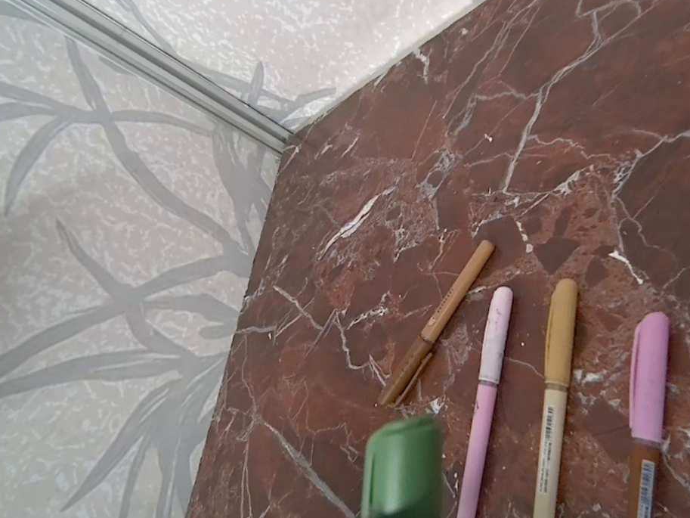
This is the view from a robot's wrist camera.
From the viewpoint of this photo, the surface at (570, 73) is 35.7 cm away.
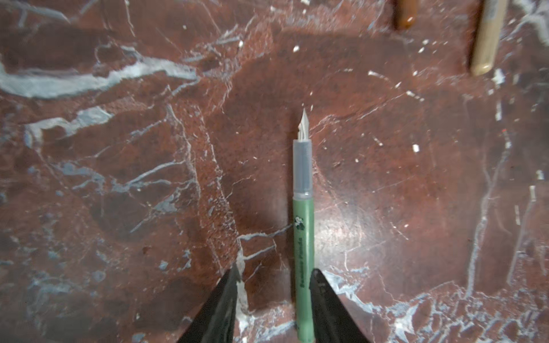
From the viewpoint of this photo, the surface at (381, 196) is 12.4 cm away.
